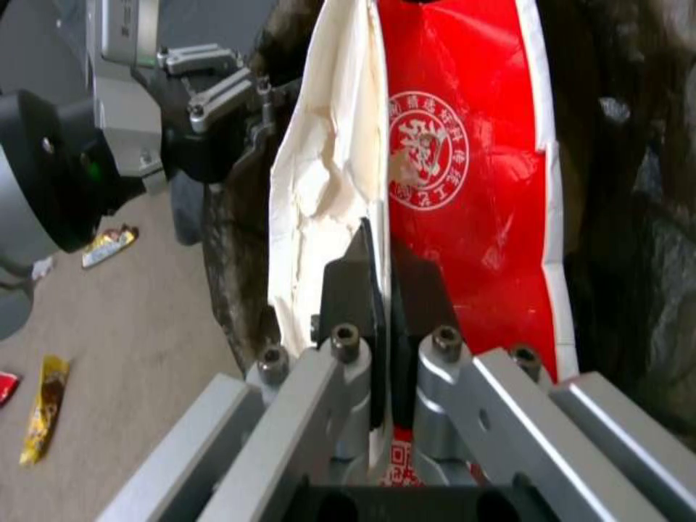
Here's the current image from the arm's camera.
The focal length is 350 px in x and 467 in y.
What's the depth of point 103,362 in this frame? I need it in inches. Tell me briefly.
The depth is 37.9 inches.

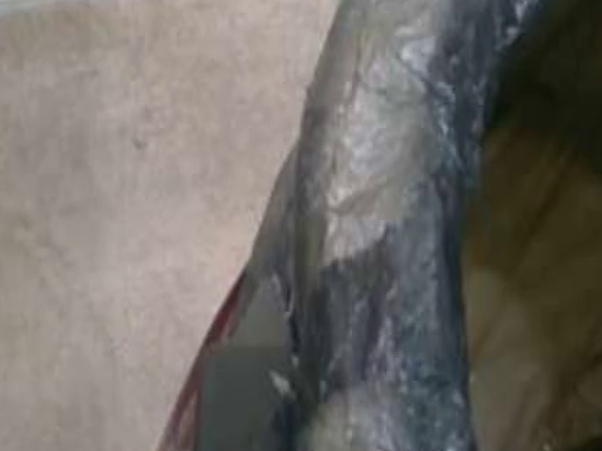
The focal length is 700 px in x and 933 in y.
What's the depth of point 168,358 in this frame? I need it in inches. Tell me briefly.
The depth is 21.6 inches.

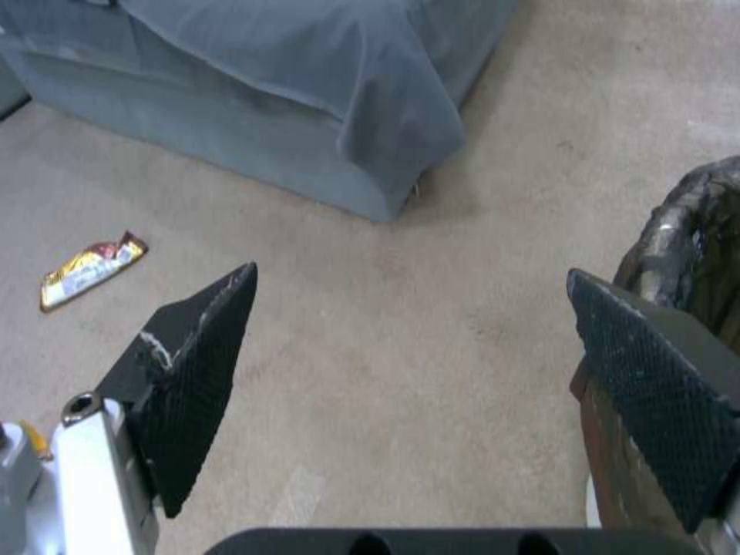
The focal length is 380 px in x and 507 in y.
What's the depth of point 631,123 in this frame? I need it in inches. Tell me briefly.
The depth is 27.3 inches.

